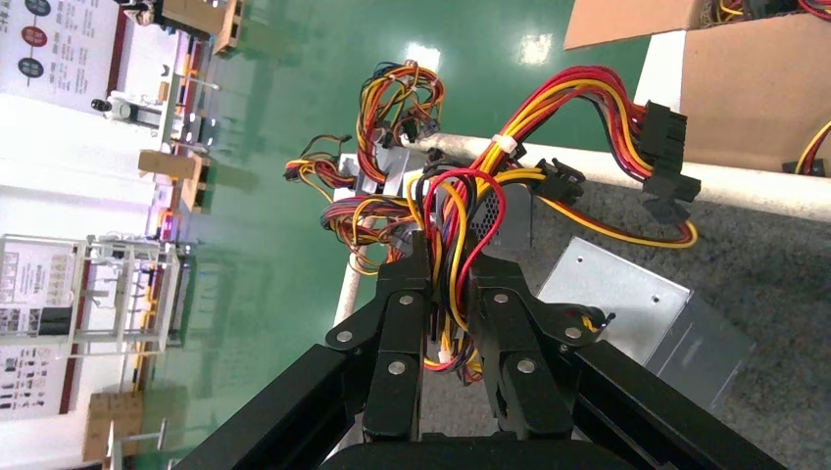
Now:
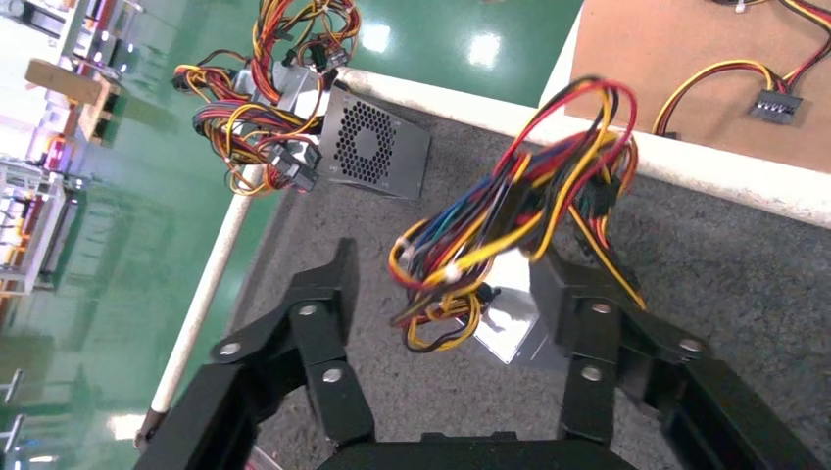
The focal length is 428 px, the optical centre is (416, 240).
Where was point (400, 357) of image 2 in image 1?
hidden
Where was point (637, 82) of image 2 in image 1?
[762, 115]
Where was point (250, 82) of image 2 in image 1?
[354, 166]
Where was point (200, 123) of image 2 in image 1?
[327, 221]
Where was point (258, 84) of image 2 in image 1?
[364, 169]
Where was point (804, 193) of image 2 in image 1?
out of view
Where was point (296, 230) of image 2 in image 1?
hidden
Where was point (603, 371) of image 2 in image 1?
on the gripper
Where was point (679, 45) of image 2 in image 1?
[811, 73]
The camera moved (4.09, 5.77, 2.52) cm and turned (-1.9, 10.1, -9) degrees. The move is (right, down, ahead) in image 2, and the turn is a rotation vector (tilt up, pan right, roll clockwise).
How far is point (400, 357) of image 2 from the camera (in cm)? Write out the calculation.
Match in image 1: hidden, so can't triangulate
Depth by eye ~ 49.1 cm
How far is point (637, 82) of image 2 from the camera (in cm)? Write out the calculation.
Match in image 1: (762, 115)
Lens distortion: small
Corrected for the turn = (762, 115) rotated by (1.9, -10.1, 9) degrees = (668, 159)
Disparity in y = 159 - 82 = 77 px
Pixels from centre = 159 - 240 = -81 px
Depth = (focal length * move down - pixels from centre * move ahead) / disparity = (428 * 5.77 - (-81) * 2.52) / 77 = (2469.56 - (-204.12)) / 77 = 2673.68 / 77 = 34.7 cm
